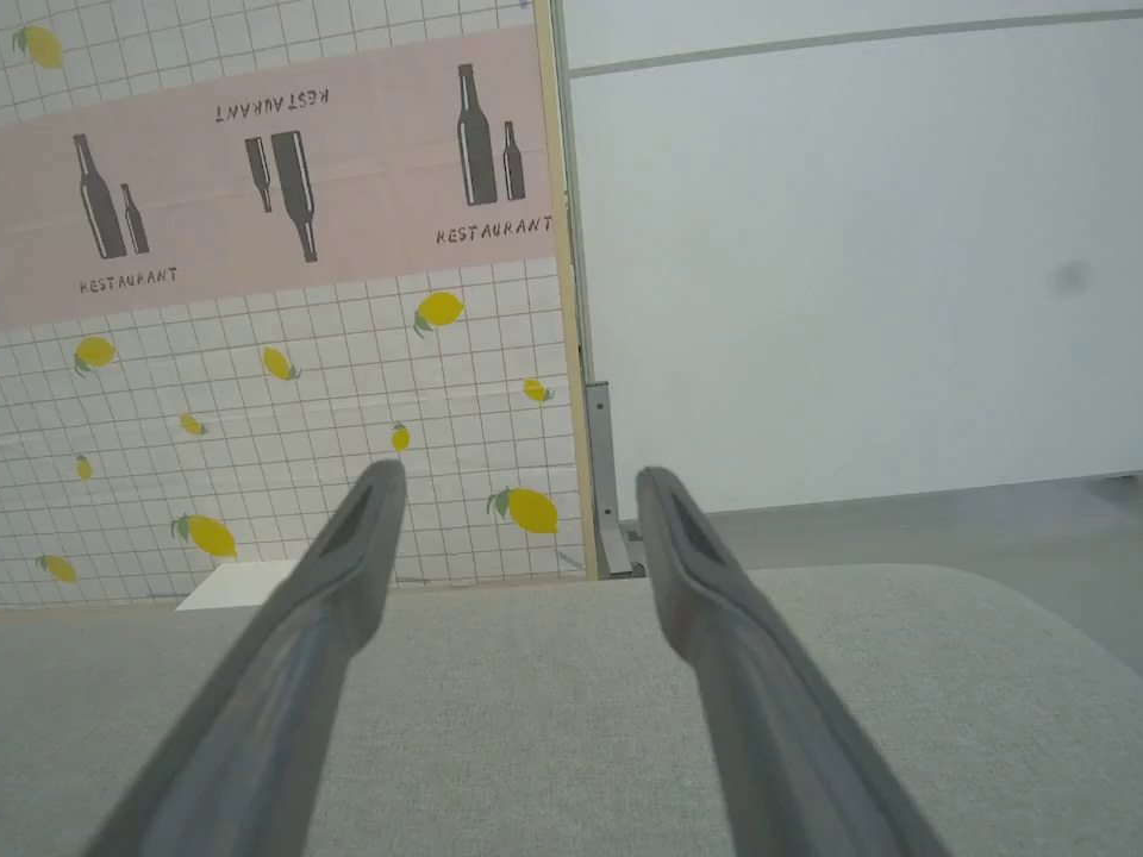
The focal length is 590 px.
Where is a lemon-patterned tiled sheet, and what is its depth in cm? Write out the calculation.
Position in the image: (143, 442)
Endpoints: (211, 301), (242, 560)
Span in pixels = sqrt((242 - 211)^2 + (560 - 301)^2) = 261 px
Real span: about 47.2 cm
Distance = focal length * real span / span in pixels = 590 * 47.2 / 261 = 106.7 cm
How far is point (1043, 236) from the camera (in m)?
0.988
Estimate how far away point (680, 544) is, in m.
0.092
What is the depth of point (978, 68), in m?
0.923
